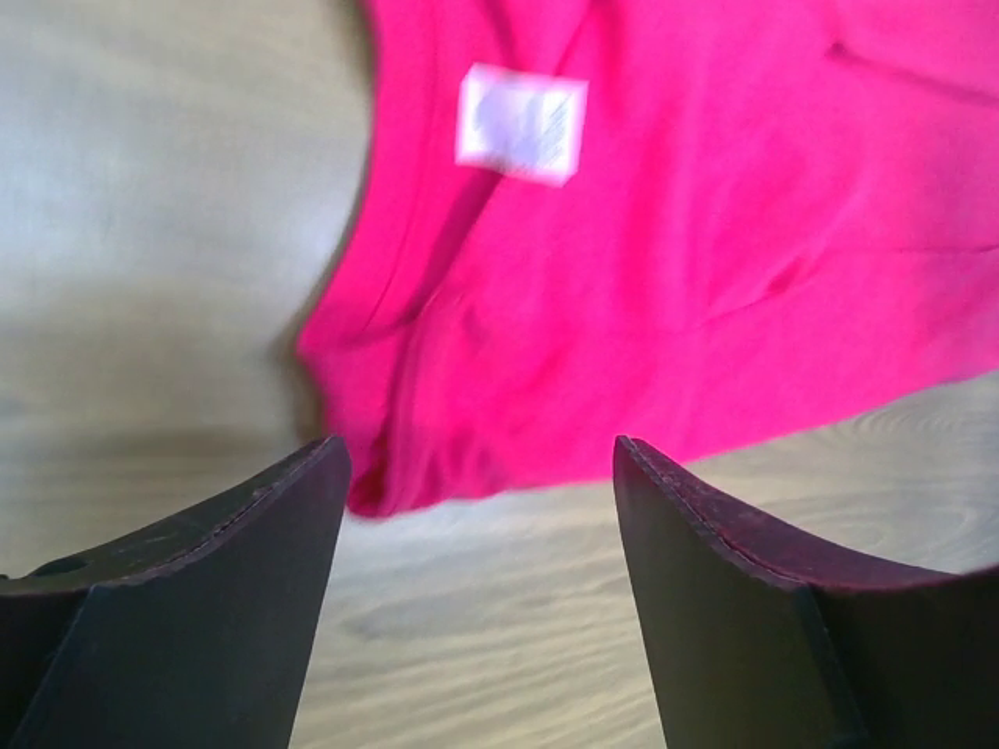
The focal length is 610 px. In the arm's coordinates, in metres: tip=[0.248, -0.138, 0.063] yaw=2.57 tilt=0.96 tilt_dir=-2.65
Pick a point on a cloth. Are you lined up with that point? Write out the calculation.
Cloth: pixel (760, 261)
Going straight down, the gripper lands at: (409, 429)
Offset right in the picture ~ 0.176 m
Offset up in the picture ~ 0.060 m
Picture right, in the arm's axes = (cos(yaw), sin(yaw)) = (cos(2.57), sin(2.57)) = (-0.841, 0.541)
Picture up, in the arm's axes = (-sin(yaw), cos(yaw)) = (-0.541, -0.841)
Move = offset right * picture right + offset up * picture up = 0.176 * (-0.841, 0.541) + 0.060 * (-0.541, -0.841) = (-0.180, 0.045) m
Target = tip + move = (0.248, -0.138) + (-0.180, 0.045) = (0.068, -0.093) m
Length of the move = sqrt((-0.180)**2 + 0.045**2) = 0.186 m
Lined up (within 0.02 m)? 0.186 >= 0.02, so no
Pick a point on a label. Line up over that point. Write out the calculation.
Label: pixel (519, 117)
Going straight down, the gripper lands at: (409, 429)
Offset right in the picture ~ 0.031 m
Offset up in the picture ~ 0.092 m
Picture right, in the arm's axes = (cos(yaw), sin(yaw)) = (cos(2.57), sin(2.57)) = (-0.841, 0.541)
Picture up, in the arm's axes = (-sin(yaw), cos(yaw)) = (-0.541, -0.841)
Move = offset right * picture right + offset up * picture up = 0.031 * (-0.841, 0.541) + 0.092 * (-0.541, -0.841) = (-0.076, -0.061) m
Target = tip + move = (0.248, -0.138) + (-0.076, -0.061) = (0.172, -0.199) m
Length of the move = sqrt((-0.076)**2 + (-0.061)**2) = 0.097 m
Lined up to begin with (within 0.02 m)? 0.097 >= 0.02, so no
